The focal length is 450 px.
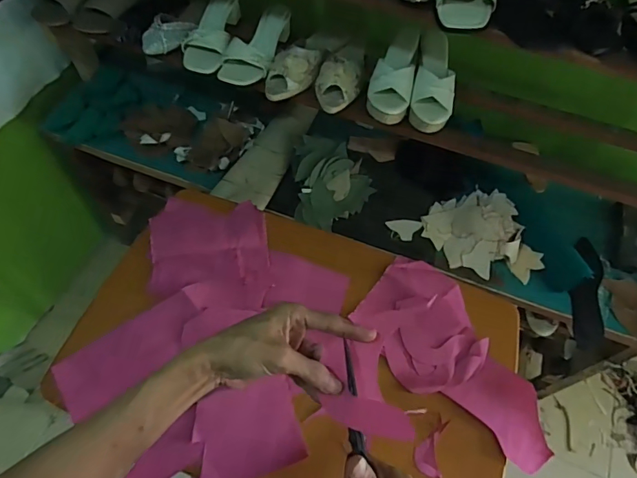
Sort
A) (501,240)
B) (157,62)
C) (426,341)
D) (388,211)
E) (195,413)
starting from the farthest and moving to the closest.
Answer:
(157,62), (388,211), (501,240), (426,341), (195,413)

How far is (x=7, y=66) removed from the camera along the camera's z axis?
3.477ft

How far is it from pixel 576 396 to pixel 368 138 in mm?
1085

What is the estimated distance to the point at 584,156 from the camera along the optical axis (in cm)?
115.9

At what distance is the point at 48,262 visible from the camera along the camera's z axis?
4.655 feet

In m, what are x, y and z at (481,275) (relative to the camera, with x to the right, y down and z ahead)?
(0.365, 0.082, 1.004)

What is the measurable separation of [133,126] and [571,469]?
1580 millimetres

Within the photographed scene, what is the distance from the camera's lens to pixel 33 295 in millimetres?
1417

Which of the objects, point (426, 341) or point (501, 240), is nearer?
point (426, 341)

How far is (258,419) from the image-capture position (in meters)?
0.725

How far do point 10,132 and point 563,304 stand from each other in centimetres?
138.6

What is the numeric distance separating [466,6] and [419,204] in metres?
0.518

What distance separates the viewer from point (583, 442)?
1394mm

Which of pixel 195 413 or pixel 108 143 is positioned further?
pixel 108 143

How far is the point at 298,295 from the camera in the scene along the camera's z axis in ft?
2.729

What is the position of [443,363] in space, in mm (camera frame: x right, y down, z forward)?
(219, 218, 788)

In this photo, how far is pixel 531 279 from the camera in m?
1.012

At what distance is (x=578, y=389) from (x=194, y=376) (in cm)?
149.4

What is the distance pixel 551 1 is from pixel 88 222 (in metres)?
1.402

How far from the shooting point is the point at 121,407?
1.229 ft

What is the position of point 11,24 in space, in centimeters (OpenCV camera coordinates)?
(-70.6, -49.3, 103.4)

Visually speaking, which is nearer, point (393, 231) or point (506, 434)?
point (506, 434)

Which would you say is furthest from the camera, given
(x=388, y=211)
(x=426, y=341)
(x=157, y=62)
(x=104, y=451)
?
(x=157, y=62)
